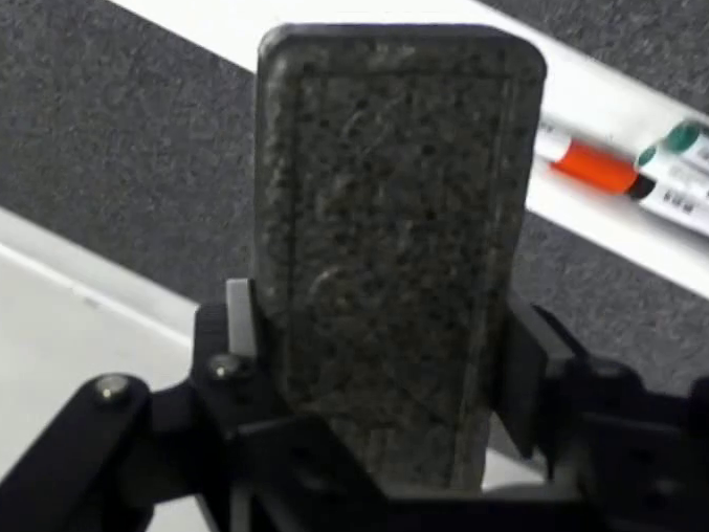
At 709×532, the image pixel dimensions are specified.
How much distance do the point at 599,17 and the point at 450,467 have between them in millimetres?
1179

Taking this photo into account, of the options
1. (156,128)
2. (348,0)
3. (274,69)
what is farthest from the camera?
(156,128)

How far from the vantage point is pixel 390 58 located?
132 mm

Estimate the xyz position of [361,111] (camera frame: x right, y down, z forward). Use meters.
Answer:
(0.001, -0.029, 0.134)

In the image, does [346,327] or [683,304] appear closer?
[346,327]

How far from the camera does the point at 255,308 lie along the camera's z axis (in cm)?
14.8

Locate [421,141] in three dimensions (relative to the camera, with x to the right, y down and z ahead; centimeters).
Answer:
(1.2, -2.3, 13.8)

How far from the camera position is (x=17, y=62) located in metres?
1.513

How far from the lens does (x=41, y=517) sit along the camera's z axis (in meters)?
0.088

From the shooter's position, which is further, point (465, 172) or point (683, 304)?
point (683, 304)

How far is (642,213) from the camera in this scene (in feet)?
1.532

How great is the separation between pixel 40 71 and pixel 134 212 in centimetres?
43.1

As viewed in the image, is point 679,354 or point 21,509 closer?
point 21,509

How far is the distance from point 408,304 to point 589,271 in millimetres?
1544

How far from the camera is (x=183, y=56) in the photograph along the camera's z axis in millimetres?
1410

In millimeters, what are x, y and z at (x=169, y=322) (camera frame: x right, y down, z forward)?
(-75, 23, 285)

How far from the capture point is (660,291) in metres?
1.621

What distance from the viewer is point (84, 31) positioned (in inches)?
55.72

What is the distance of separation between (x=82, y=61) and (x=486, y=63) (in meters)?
1.527

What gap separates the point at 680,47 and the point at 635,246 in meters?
0.875

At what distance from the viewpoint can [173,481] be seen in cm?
11.9

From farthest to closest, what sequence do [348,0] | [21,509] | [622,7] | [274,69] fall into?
[622,7] > [348,0] > [274,69] > [21,509]

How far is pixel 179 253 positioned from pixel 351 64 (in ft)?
5.935
